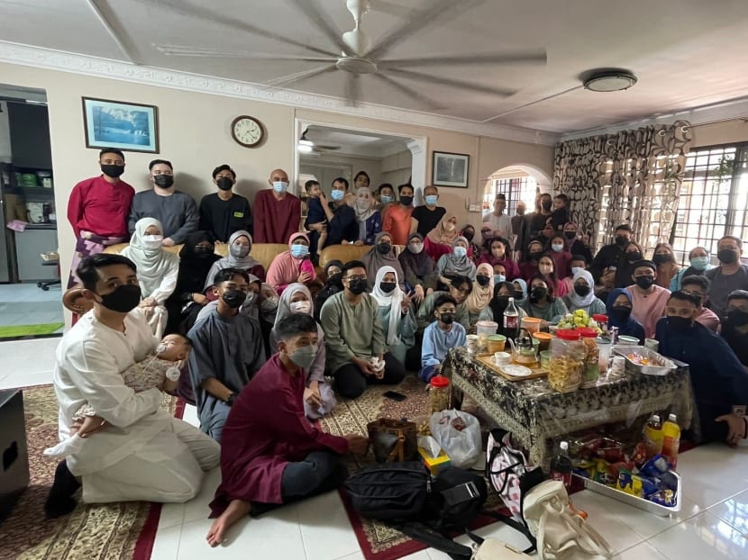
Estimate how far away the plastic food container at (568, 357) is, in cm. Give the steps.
Edge pixels: (569, 328), (564, 393)
Real span ≈ 30.3 cm
Apparent span = √((569 - 564)² + (393 - 328)²) = 65 px
Focal length ≈ 380 px
Depth = focal length × real span / apparent span = 380 × 30.3 / 65 = 177.1 cm
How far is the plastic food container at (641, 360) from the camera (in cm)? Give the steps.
Edge pixels: (614, 354), (673, 361)
Real span ≈ 32.2 cm
Apparent span = √((673 - 614)² + (361 - 354)²) = 59 px
Depth = focal length × real span / apparent span = 380 × 32.2 / 59 = 207.4 cm
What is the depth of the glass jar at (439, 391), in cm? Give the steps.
Edge pixels: (439, 374), (439, 411)
Real span ≈ 22.1 cm
Apparent span = 411 - 374 = 37 px
Depth = focal length × real span / apparent span = 380 × 22.1 / 37 = 227.0 cm
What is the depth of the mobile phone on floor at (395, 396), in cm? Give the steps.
Edge pixels: (385, 392), (405, 399)
Real span ≈ 16.4 cm
Apparent span = √((405 - 385)² + (399 - 392)²) = 21 px
Depth = focal length × real span / apparent span = 380 × 16.4 / 21 = 296.8 cm
